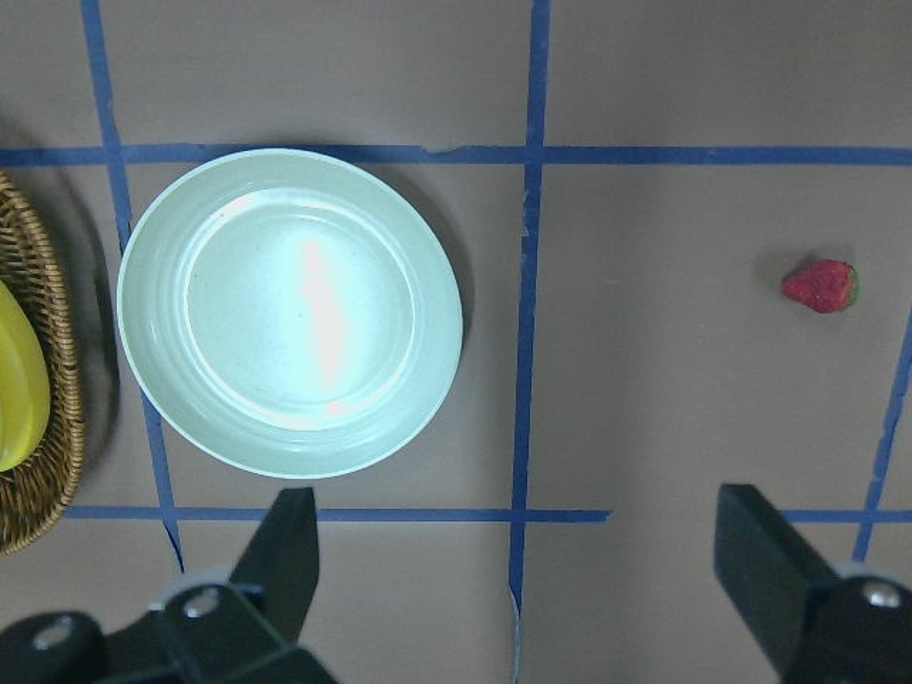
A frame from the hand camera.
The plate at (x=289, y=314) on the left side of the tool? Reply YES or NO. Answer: YES
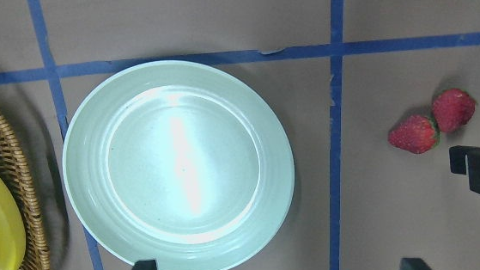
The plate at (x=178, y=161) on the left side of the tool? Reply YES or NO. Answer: YES
